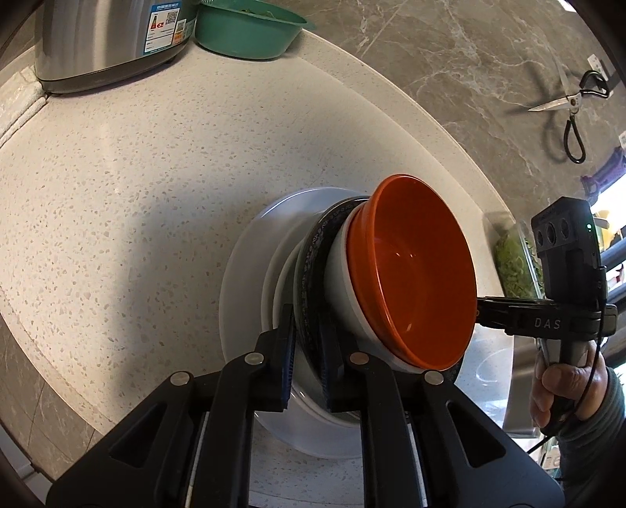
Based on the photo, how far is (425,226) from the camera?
16.7cm

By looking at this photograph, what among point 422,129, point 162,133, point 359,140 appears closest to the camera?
point 162,133

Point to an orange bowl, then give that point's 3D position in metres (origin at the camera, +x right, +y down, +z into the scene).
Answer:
(414,281), at (0.086, 0.019, 0.171)

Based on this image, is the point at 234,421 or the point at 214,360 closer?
the point at 234,421

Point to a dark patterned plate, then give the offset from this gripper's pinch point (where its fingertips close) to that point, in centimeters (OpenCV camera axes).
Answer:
[310,254], offset (0.4, -3.6, -0.9)

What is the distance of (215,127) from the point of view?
0.716 ft

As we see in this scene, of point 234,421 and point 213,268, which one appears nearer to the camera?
point 234,421

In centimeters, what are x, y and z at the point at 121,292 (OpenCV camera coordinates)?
(-12.2, 2.4, 12.6)

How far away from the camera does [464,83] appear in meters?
0.337

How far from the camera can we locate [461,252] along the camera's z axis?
16.3cm

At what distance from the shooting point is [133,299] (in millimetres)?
129

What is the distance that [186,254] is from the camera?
0.524ft

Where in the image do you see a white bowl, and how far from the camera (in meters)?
[344, 281], 0.106 meters

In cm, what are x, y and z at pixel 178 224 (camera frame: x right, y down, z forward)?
(-9.5, -2.5, 16.5)

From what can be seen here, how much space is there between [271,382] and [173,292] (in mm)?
109

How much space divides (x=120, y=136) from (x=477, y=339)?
534 millimetres

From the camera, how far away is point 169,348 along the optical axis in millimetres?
129

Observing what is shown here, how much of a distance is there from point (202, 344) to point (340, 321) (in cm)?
9.4

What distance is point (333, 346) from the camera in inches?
3.36

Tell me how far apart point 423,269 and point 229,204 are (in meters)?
0.167

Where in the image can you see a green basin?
(250, 31)

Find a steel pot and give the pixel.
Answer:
[109, 39]
